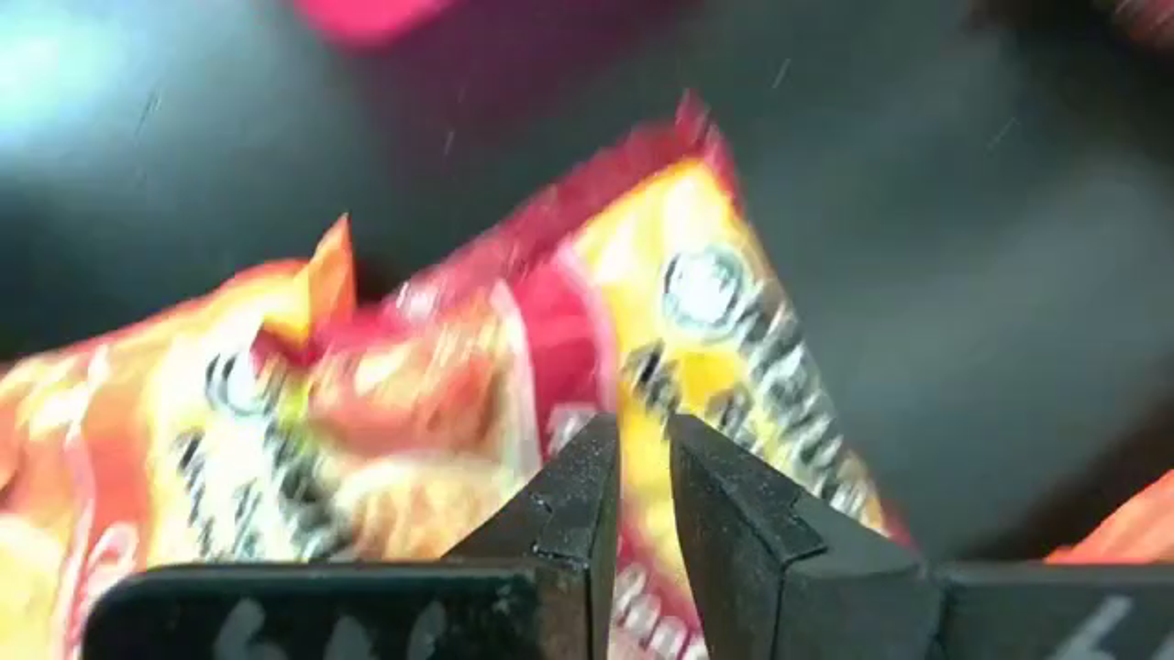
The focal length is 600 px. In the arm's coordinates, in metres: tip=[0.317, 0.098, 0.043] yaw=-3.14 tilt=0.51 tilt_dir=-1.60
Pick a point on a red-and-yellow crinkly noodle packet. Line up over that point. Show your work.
Red-and-yellow crinkly noodle packet: at (736, 367)
Spot straight below the gripper: (644, 438)
Gap right in the image ≈ 0.019 m
Gap up in the image ≈ 0.014 m
Image right, in the arm's axes = (cos(yaw), sin(yaw)) = (cos(-3.14), sin(-3.14)) = (-1.000, -0.002)
Image up, in the arm's axes = (-sin(yaw), cos(yaw)) = (0.002, -1.000)
Move = gap right × image right + gap up × image up = 0.019 × (-1.000, -0.002) + 0.014 × (0.002, -1.000) = (-0.019, -0.014) m
Goal = tip + move = (0.317, 0.098) + (-0.019, -0.014) = (0.298, 0.084) m
Distance to move = √((-0.019)² + (-0.014)²) = 0.024 m
Lined up before the move (within 0.02 m)? 0.024 ≥ 0.02, so no
